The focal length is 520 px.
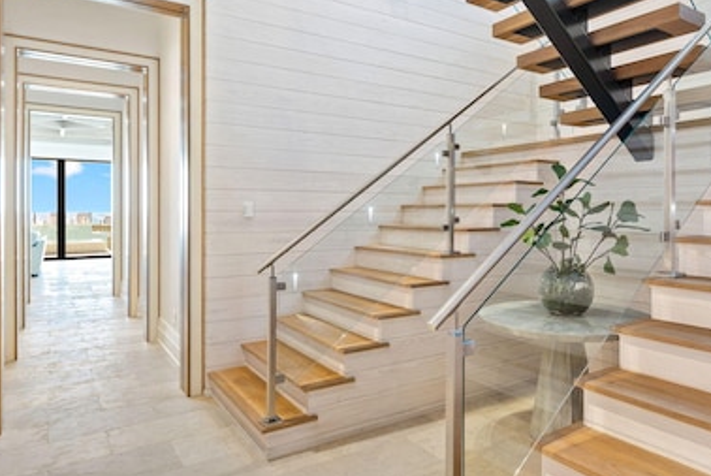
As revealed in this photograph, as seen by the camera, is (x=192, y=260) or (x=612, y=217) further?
(x=192, y=260)

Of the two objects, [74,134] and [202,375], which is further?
[74,134]

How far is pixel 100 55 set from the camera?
4.56m

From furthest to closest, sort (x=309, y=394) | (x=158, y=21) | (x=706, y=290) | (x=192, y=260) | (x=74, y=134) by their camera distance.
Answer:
(x=74, y=134)
(x=158, y=21)
(x=192, y=260)
(x=309, y=394)
(x=706, y=290)

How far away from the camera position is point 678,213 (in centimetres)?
225

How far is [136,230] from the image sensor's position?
6033mm

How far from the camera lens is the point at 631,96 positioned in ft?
10.5

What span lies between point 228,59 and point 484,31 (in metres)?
2.52

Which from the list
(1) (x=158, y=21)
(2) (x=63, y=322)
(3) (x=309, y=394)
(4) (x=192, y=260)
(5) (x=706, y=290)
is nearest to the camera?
(5) (x=706, y=290)

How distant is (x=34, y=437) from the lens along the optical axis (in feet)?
10.3

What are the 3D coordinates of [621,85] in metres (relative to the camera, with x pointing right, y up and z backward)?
(1.74, 1.00, -3.15)

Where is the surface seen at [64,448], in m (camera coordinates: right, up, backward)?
(-1.50, -1.10, -2.98)

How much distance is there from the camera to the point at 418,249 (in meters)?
3.50

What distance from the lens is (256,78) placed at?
12.4 feet

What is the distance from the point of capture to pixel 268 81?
381cm

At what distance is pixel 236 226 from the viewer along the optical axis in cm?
376

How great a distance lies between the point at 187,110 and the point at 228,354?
5.58 feet

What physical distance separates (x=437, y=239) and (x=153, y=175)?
9.13 ft

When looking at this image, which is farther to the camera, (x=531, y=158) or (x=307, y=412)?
(x=531, y=158)

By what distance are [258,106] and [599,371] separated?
285cm

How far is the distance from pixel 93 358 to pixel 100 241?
1062 centimetres

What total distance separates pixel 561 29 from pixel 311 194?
82.7 inches

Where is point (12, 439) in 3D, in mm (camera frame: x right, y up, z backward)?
(-1828, -1087, -3119)
